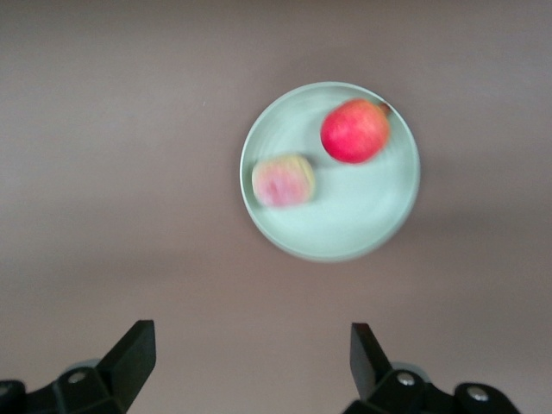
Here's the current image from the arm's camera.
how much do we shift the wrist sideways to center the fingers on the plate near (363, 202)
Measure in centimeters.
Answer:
Right 12.9 centimeters
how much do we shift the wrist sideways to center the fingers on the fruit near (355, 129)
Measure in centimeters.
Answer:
Right 10.2 centimeters
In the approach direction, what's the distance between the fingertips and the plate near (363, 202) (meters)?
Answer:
0.292 meters
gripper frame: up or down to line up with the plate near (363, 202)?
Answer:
Up
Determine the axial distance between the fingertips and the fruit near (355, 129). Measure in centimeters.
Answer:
23.3 centimeters
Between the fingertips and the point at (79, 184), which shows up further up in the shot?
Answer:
The point at (79, 184)
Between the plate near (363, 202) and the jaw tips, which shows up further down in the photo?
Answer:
The jaw tips
